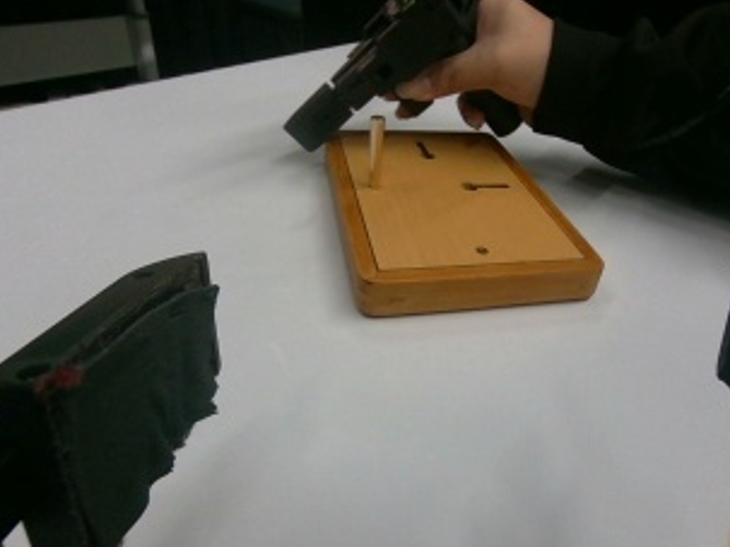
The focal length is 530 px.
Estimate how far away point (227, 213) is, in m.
0.29
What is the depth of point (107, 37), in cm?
156.4
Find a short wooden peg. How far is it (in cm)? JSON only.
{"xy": [377, 150], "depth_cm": 28.6}
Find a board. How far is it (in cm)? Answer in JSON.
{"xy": [463, 225], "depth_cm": 26.8}
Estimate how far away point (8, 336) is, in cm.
20.5
